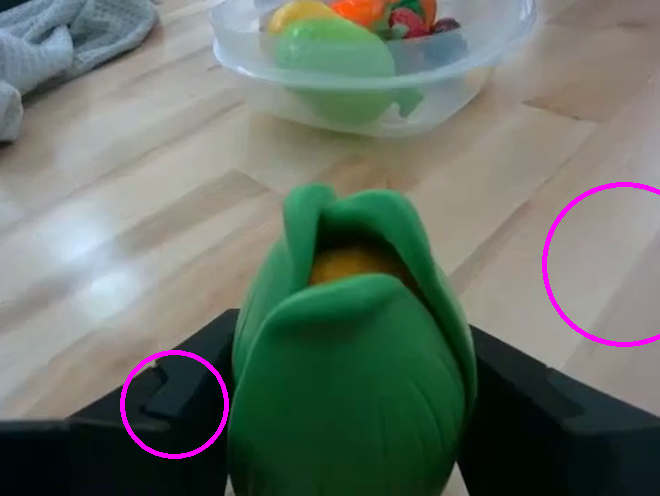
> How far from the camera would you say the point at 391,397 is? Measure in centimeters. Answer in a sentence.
It's roughly 6.9 cm from the lens.
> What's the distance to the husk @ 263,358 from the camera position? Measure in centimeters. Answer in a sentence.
The depth is 6.8 cm.
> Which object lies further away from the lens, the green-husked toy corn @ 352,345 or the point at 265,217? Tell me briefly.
Farther: the point at 265,217
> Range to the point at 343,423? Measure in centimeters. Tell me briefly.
About 6.9 cm.
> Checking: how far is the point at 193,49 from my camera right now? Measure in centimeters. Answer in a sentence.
The depth is 38.0 cm.
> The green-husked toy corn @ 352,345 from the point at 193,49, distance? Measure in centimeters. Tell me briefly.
Approximately 38.3 cm.
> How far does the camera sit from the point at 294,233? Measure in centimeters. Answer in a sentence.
That's 7.7 cm.
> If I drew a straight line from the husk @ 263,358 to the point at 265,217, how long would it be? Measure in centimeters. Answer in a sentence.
I get 16.3 cm.
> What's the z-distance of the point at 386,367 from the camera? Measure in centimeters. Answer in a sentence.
I'd estimate 6.9 cm.
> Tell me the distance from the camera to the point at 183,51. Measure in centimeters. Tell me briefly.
Around 37.8 cm.
